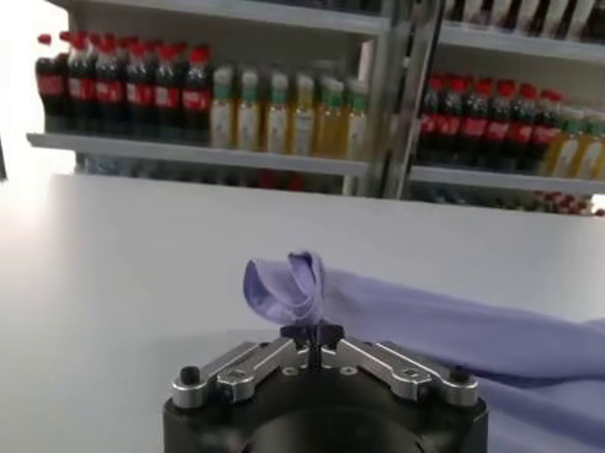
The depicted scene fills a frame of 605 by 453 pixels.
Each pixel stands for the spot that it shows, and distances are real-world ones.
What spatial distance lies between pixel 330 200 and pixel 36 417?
17.23 inches

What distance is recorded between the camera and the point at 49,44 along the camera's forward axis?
969 millimetres

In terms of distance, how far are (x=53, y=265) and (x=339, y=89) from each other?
2.901 feet

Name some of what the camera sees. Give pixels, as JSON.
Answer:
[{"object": "clothes", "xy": [292, 283]}]

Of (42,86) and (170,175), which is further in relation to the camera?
(170,175)

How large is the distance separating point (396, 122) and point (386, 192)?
0.577 feet

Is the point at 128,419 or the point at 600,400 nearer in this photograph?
the point at 128,419

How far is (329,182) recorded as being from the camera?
1349 mm

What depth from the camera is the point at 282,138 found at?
1.09 meters

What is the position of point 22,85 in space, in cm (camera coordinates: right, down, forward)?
(-107.3, -54.0, 151.0)

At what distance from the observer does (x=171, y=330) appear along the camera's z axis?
292 mm

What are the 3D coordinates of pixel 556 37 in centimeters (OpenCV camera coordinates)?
(67.5, -50.3, 111.0)

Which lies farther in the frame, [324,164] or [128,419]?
[324,164]

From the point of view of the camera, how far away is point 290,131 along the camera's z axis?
109.7cm

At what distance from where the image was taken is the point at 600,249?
54.4cm

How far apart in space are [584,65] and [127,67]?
1514 millimetres

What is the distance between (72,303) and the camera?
304 mm

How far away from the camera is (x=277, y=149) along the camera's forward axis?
1100 millimetres
